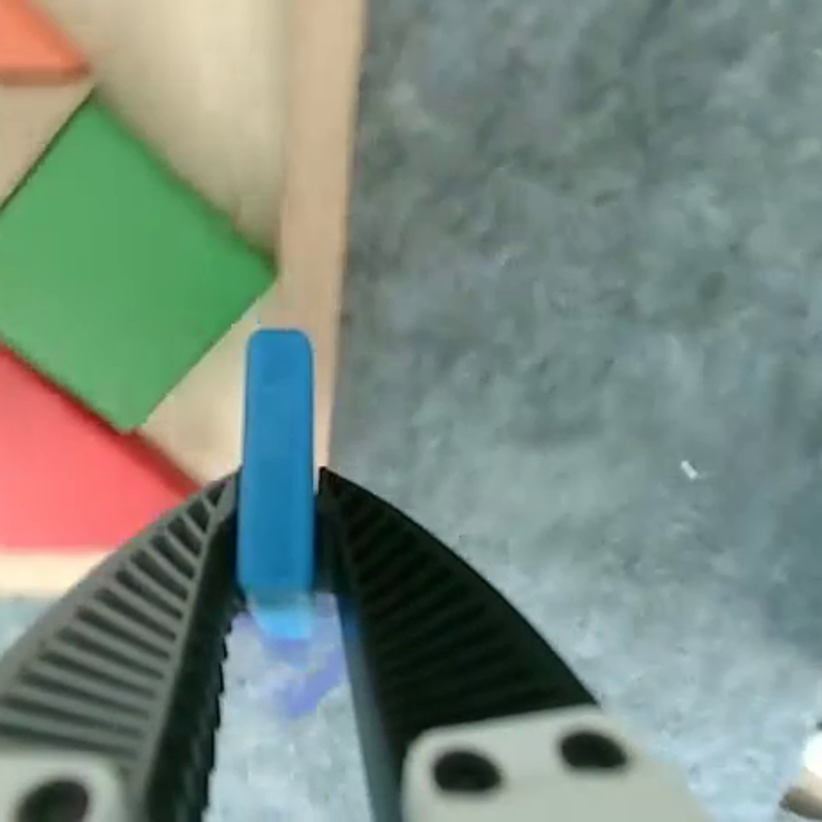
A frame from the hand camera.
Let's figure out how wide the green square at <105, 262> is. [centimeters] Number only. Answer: 3.5
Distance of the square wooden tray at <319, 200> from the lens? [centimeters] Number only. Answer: 11.8
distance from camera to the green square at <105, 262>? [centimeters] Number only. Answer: 11.6
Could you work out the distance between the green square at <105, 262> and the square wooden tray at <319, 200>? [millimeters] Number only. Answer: 32
